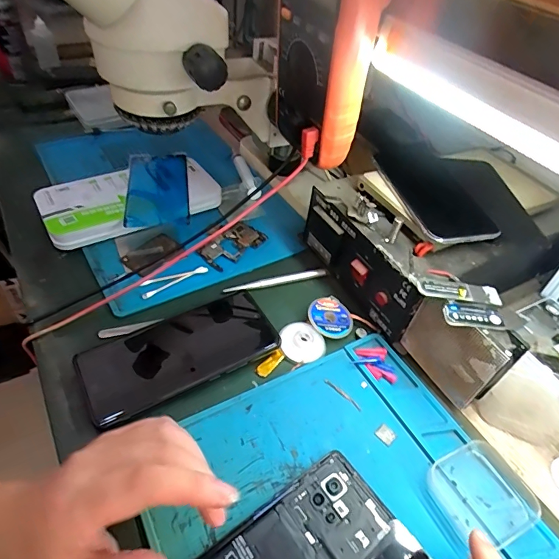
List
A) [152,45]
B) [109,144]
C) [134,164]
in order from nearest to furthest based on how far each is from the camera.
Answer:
[152,45], [134,164], [109,144]

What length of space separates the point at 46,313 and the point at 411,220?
343 millimetres

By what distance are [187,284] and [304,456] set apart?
0.675ft

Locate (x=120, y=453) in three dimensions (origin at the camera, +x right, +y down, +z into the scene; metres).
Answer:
(-0.087, 0.095, 0.231)

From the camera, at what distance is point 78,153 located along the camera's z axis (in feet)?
2.081

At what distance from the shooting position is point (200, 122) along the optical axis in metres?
0.650

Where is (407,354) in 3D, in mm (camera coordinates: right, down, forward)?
(120, 70, 395)

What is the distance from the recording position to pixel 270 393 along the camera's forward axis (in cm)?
36.1

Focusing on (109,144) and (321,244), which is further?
(109,144)

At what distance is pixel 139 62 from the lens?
43.3 centimetres

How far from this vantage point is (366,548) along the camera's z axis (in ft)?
0.911

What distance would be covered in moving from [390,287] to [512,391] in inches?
5.66

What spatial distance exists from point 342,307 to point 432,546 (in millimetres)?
211

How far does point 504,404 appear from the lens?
0.371m

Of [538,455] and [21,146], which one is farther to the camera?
[21,146]

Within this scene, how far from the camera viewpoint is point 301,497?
0.297m

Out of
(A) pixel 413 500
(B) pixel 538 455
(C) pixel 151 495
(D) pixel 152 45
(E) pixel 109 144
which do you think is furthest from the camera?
(E) pixel 109 144

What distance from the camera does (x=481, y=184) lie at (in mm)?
451

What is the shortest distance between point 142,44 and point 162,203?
0.559 ft

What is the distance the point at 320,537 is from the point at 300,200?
1.301 ft

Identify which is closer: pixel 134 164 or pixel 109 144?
pixel 134 164

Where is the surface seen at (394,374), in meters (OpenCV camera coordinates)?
(0.104, 0.086, 0.380)

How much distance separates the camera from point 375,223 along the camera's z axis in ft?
1.311
